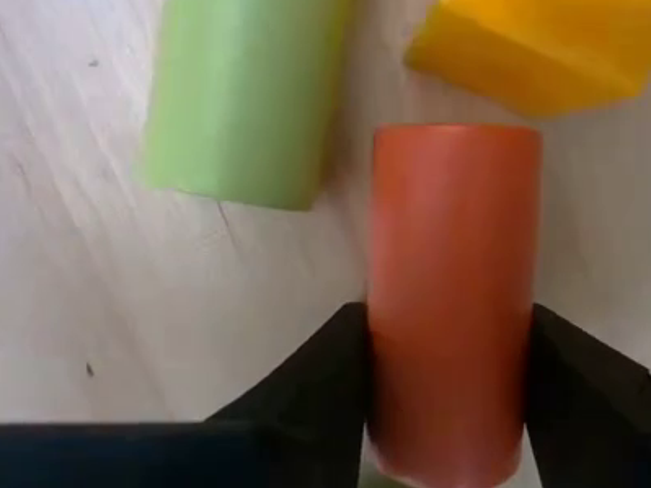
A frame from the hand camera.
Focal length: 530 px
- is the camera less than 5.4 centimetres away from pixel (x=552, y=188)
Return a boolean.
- False
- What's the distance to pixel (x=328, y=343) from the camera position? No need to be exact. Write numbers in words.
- Eight centimetres.
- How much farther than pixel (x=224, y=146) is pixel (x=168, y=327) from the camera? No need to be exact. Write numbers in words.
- Three centimetres.
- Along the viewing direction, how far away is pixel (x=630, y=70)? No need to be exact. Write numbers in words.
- Seven centimetres.
